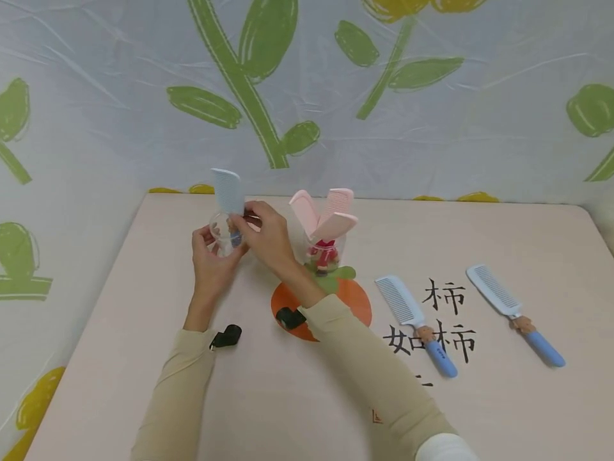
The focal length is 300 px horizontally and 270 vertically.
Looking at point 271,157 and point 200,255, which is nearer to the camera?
point 200,255

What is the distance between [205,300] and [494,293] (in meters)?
0.512

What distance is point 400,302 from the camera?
551 millimetres

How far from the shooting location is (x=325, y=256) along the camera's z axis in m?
0.568

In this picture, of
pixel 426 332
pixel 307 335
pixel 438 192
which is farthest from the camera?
pixel 438 192

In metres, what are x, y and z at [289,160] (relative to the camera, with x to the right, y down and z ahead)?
(-0.035, -0.153, 0.601)

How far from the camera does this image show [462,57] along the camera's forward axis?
1.324 feet

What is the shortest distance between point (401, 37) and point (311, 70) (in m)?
0.122

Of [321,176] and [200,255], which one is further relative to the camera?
[321,176]

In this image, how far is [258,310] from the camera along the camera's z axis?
0.565 m

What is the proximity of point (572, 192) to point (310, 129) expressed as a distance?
1.823 feet

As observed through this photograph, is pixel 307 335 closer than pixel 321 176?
Yes

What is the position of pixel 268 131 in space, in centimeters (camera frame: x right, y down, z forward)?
(-7.0, -19.5, 53.8)

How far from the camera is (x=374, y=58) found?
40.7 centimetres

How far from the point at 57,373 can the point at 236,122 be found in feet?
1.849

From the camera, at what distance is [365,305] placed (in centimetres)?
55.8

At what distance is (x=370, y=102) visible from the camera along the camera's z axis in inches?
18.60

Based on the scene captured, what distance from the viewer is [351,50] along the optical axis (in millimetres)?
397

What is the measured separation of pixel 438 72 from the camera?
0.423 meters

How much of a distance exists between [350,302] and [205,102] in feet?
1.505

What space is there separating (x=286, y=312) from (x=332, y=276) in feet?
0.500

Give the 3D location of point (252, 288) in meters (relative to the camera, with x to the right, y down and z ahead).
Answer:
(-0.108, 0.125, 0.587)

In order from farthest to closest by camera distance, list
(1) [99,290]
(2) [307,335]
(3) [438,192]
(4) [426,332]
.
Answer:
(3) [438,192] > (1) [99,290] > (4) [426,332] > (2) [307,335]
